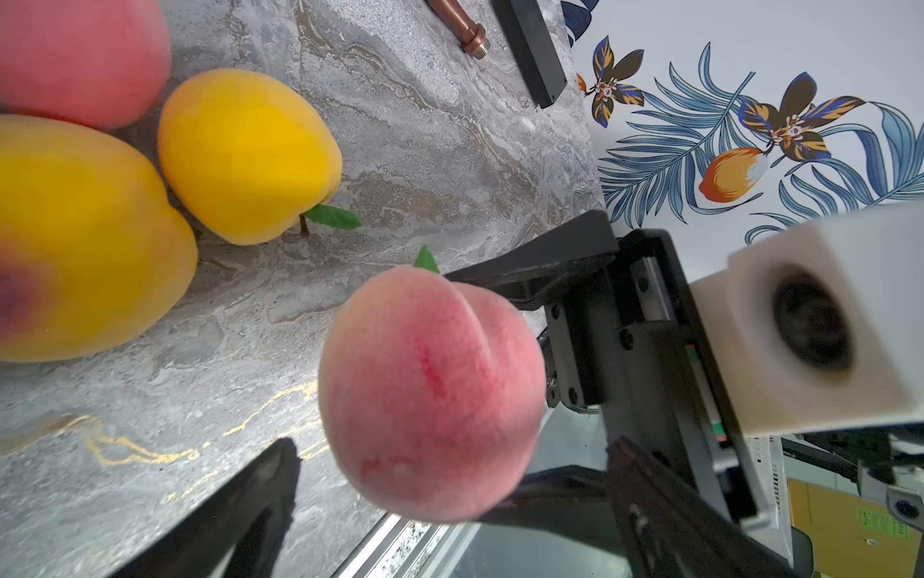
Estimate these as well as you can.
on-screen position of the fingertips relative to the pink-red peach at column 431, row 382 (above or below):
below
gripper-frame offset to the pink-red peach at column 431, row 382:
left 0.6 cm, then up 2.9 cm, then back 0.1 cm
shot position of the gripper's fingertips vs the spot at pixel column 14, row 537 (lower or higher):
higher
